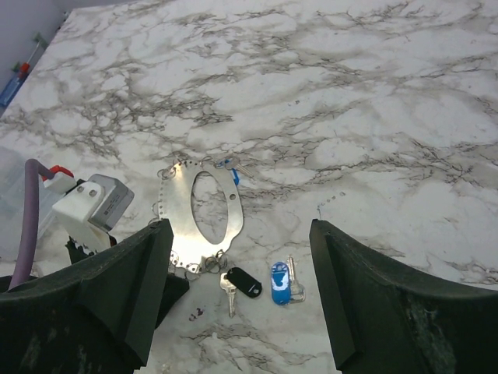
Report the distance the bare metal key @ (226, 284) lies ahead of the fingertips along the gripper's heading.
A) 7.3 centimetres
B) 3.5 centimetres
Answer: A) 7.3 centimetres
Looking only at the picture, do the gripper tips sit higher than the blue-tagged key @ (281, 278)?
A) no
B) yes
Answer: B) yes
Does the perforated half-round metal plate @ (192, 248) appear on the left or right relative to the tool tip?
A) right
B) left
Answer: B) left
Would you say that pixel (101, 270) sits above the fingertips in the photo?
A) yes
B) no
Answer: B) no
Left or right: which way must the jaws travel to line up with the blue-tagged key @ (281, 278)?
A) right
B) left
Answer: A) right
